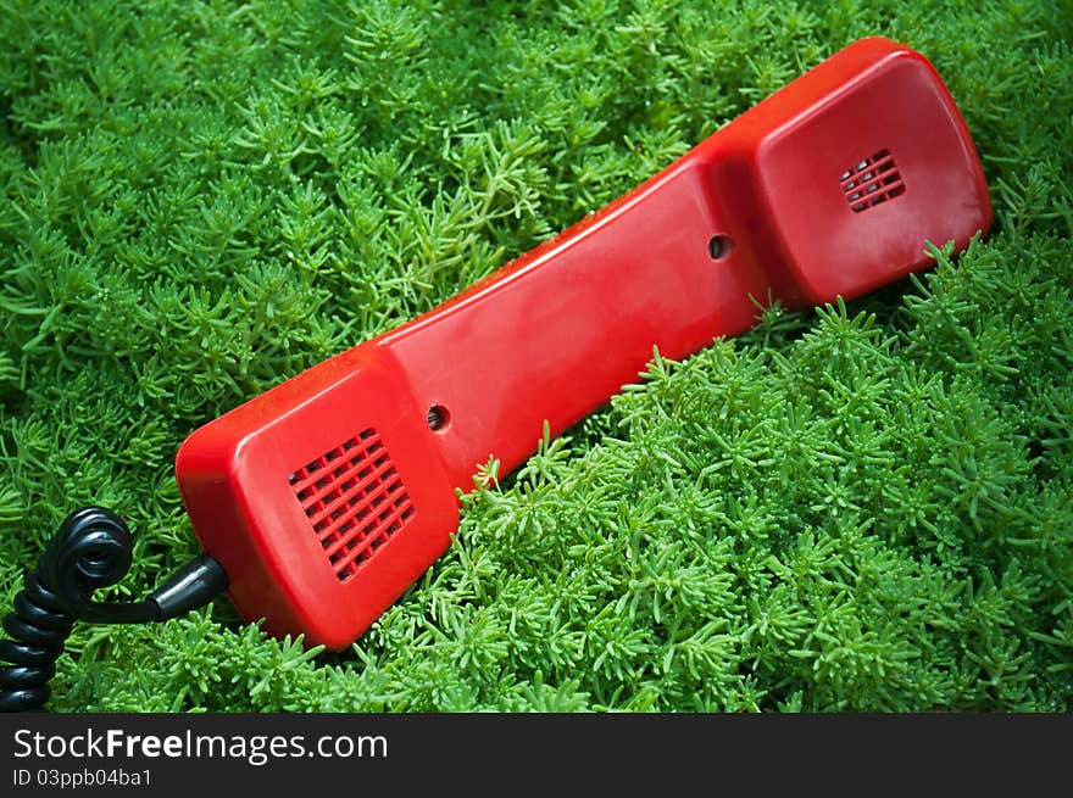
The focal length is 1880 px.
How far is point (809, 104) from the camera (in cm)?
47.1
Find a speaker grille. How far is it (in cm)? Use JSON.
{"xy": [352, 501], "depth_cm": 42.9}
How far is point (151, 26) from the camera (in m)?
0.51
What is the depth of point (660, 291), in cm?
46.9
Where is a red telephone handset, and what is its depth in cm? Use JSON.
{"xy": [572, 336], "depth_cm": 46.2}
